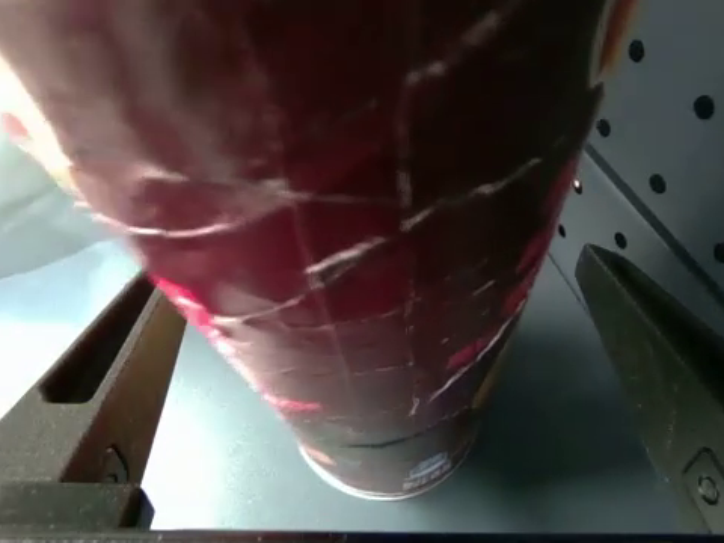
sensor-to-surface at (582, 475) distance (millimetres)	168
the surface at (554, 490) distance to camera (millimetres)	167
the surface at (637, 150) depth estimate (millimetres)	149
